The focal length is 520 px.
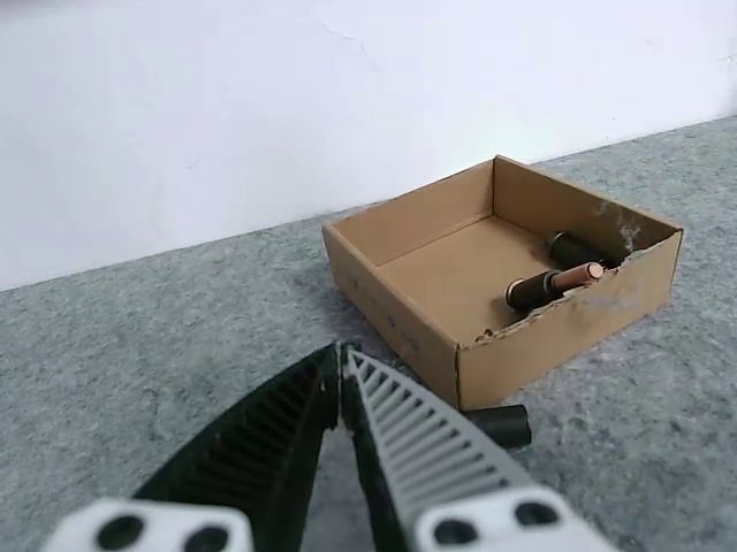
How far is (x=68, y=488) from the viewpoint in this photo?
26.5 cm

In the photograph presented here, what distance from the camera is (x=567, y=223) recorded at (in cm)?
34.9

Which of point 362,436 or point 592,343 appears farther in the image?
point 592,343

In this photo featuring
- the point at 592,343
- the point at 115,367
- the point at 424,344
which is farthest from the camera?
the point at 115,367

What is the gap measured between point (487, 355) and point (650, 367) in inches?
3.58

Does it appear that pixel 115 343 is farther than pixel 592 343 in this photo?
Yes

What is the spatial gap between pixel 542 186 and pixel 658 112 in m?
0.220

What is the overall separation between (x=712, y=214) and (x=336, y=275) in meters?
0.268

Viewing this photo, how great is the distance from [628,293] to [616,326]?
21mm

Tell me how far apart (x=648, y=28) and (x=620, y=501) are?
16.08 inches

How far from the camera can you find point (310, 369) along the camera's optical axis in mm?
118

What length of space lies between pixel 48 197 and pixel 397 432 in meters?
0.431

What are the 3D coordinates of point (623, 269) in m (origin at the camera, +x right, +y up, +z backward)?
(0.128, 0.003, -0.262)

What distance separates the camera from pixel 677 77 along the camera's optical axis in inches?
18.64

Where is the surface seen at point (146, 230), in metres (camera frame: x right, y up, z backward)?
(-0.192, 0.039, -0.451)

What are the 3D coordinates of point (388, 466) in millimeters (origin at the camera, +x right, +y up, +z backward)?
(3, -31, -86)

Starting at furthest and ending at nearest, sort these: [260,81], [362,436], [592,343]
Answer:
1. [260,81]
2. [592,343]
3. [362,436]

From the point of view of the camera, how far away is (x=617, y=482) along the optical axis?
0.719 ft

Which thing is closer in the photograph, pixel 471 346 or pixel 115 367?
pixel 471 346

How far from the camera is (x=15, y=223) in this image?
428 mm

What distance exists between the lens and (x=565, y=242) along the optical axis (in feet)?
1.107

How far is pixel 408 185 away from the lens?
479 millimetres

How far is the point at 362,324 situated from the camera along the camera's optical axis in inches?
13.18
